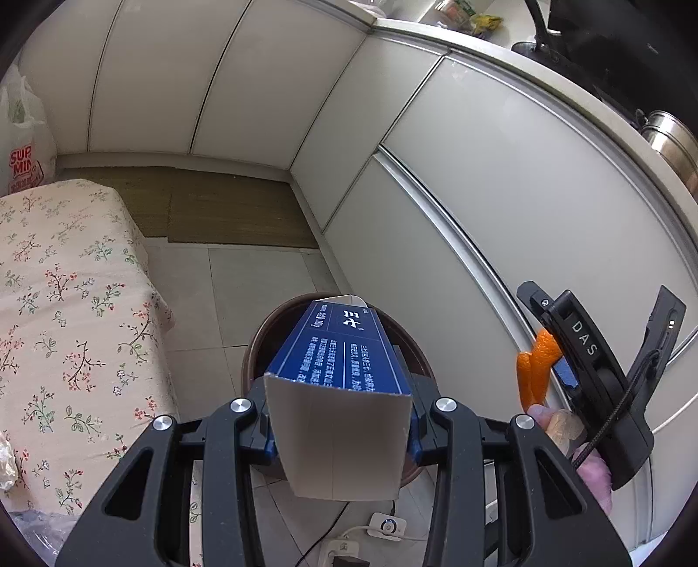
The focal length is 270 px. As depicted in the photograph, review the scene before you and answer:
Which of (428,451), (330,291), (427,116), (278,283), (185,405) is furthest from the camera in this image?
(330,291)

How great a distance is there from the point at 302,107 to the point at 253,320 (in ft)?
2.39

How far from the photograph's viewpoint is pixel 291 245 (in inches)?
32.97

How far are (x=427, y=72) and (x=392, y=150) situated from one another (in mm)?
229

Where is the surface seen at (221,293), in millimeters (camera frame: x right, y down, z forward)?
(-297, 12, 605)

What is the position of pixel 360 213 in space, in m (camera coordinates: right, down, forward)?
(0.043, -0.188, 0.658)

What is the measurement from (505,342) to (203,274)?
0.67 m

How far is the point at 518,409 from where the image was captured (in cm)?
34.7

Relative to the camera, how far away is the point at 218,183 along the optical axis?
0.84 metres

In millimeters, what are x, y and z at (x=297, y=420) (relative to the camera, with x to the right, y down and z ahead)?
(-12, 35, 64)

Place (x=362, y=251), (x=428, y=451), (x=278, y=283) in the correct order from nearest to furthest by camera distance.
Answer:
(x=428, y=451), (x=362, y=251), (x=278, y=283)

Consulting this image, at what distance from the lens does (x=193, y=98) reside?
22.86 inches

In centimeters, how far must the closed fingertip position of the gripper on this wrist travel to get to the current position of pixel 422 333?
42.2

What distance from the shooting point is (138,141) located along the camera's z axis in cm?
59.2

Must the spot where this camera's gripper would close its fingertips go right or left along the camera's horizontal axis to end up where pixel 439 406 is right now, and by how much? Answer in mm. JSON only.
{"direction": "right", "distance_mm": 31}

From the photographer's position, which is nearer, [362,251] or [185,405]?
[185,405]

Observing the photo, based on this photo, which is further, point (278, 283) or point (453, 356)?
point (278, 283)

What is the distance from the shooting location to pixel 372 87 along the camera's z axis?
1.978 ft

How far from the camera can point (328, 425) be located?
2.56 inches

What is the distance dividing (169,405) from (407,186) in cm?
56.3

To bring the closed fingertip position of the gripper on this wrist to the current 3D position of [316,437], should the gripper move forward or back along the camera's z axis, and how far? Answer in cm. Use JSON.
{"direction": "back", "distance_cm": 6.5}

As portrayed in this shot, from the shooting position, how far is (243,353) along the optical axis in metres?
0.55

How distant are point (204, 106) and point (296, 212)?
1.717 feet

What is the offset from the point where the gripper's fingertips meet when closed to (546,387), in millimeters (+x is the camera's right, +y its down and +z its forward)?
(208, 66, 73)

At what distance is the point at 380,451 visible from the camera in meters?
0.07

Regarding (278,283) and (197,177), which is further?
(197,177)

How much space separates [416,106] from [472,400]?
0.63 meters
